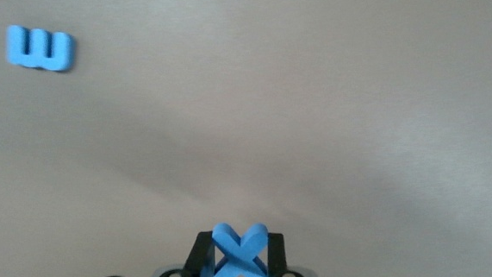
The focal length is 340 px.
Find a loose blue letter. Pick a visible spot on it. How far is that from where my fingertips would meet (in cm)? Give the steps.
Where the fingertips would meet: pixel (240, 262), depth ≈ 16.4 cm
Loose blue letter: pixel (39, 48), depth ≈ 20.5 cm
Ahead = object depth - fingertip depth = 20.5 - 16.4 = 4.1 cm
Right of the fingertips ≈ -12.7 cm
Down from the fingertips ≈ -11.6 cm
Total distance = sqrt(ahead^2 + right^2 + down^2) = sqrt(4.1^2 + (-12.7)^2 + (-11.6)^2) = 17.7 cm
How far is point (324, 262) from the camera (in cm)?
24.1
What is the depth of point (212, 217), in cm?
23.4
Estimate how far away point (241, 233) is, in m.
0.236
